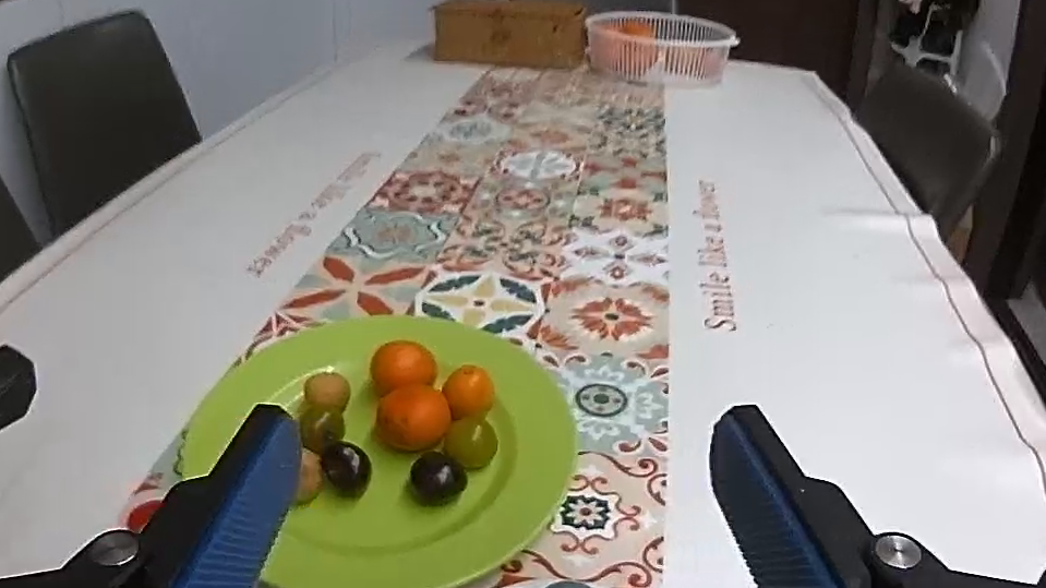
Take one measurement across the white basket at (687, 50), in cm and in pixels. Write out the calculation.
True span ≈ 23.3 cm
Edge pixels: (588, 42), (727, 54)
Span in pixels = √((727 - 588)² + (54 - 42)²) = 140 px
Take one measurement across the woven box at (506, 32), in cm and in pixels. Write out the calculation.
True span ≈ 25.6 cm
Edge pixels: (436, 30), (584, 35)
Span in pixels = √((584 - 436)² + (35 - 30)²) = 148 px
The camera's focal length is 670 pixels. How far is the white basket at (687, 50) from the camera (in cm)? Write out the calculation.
Depth = focal length × true span / span in pixels = 670 × 23.3 / 140 = 111.5 cm
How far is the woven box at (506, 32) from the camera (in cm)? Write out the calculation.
Depth = focal length × true span / span in pixels = 670 × 25.6 / 148 = 115.9 cm
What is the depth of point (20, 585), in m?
0.06
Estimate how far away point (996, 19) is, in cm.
156.9
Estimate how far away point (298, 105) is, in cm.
95.0
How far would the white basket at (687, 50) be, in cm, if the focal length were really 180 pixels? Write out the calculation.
Depth = focal length × true span / span in pixels = 180 × 23.3 / 140 = 30.0 cm
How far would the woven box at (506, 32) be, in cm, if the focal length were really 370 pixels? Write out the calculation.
Depth = focal length × true span / span in pixels = 370 × 25.6 / 148 = 64.0 cm
